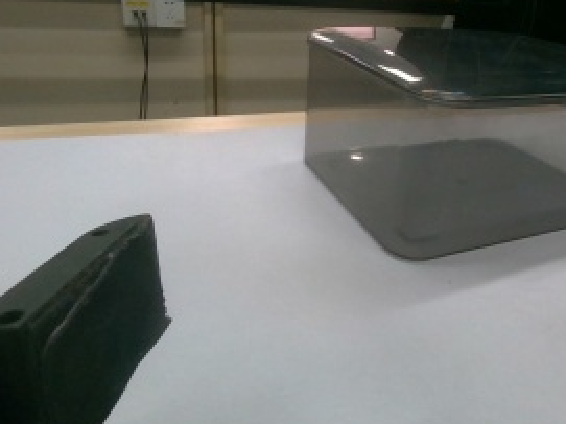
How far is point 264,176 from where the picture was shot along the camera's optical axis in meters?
0.35

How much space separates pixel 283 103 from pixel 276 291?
148.7 cm

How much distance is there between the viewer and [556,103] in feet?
0.77

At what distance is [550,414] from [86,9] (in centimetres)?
143.3

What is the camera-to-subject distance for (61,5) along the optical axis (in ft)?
4.14

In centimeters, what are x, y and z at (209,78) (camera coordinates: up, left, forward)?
(43.9, 23.7, 150.9)

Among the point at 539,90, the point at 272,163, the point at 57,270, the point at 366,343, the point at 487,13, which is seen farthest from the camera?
the point at 487,13

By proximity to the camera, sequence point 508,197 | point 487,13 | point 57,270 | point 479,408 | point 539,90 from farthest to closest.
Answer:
point 487,13
point 508,197
point 539,90
point 479,408
point 57,270

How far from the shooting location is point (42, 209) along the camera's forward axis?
11.67 inches

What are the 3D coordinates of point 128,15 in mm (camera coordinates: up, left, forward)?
(551, 430, 1302)

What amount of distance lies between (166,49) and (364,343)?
137.6 cm

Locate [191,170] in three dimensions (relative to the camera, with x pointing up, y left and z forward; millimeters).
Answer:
(32, 69, 352)

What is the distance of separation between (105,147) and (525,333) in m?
0.33

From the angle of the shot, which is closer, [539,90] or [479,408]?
[479,408]

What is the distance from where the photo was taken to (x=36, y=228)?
0.28 metres

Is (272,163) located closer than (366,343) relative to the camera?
No

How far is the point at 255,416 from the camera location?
17.7 cm

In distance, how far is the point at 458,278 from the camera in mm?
251

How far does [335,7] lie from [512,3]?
0.60 meters

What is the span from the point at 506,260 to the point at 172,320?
197 millimetres

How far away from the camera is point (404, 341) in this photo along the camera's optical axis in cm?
21.0

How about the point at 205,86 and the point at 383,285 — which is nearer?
the point at 383,285

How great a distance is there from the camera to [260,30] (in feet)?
4.89
